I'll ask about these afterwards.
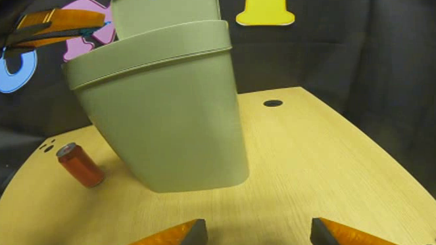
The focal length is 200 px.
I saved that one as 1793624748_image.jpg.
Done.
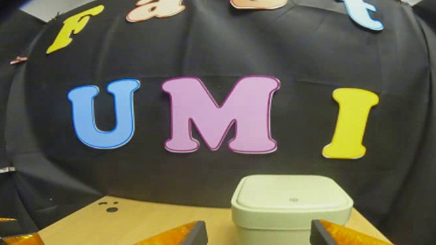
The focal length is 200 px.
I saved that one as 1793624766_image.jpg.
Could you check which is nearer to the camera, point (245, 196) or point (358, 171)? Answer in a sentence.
Point (245, 196) is closest.
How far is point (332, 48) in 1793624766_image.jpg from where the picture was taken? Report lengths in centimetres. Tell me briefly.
Depth: 52.0 centimeters.
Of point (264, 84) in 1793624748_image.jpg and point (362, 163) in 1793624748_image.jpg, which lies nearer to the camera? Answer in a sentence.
The closer one is point (362, 163) in 1793624748_image.jpg.
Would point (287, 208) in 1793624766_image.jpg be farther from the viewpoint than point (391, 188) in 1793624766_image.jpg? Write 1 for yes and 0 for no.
0
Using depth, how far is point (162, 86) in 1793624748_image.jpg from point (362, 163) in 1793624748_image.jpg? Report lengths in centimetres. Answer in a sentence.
That's roughly 31.9 centimeters.
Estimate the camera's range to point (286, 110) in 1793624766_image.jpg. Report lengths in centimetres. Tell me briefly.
Approximately 58.3 centimeters.
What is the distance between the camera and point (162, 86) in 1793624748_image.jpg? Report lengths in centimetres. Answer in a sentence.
I'd say 19.4 centimeters.
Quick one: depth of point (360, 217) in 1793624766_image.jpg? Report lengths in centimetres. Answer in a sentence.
The camera is 53.3 centimeters from point (360, 217) in 1793624766_image.jpg.
